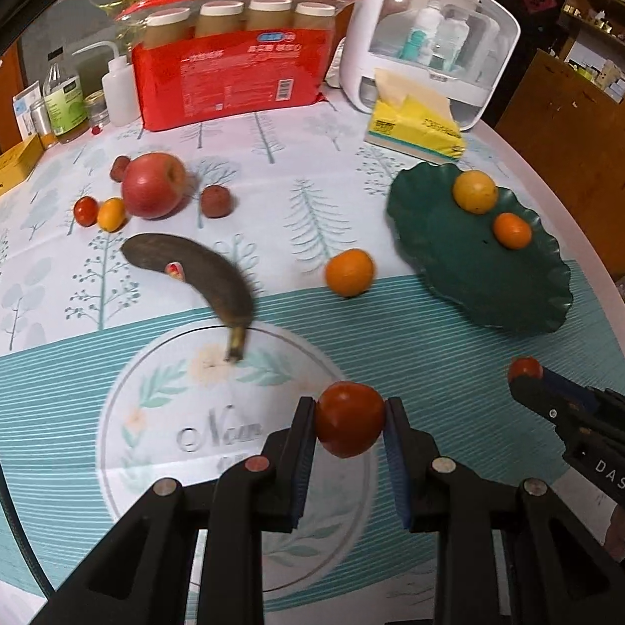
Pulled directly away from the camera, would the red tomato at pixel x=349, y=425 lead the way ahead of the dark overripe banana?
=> No.
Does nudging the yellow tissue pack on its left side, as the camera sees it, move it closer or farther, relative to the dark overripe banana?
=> Farther.
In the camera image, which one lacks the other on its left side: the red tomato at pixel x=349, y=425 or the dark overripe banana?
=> The dark overripe banana.
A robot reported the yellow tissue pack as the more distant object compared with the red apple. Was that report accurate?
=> Yes.
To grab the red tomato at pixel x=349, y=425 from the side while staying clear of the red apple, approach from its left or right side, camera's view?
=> Right.
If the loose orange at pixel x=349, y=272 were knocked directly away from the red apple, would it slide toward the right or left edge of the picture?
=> Right.
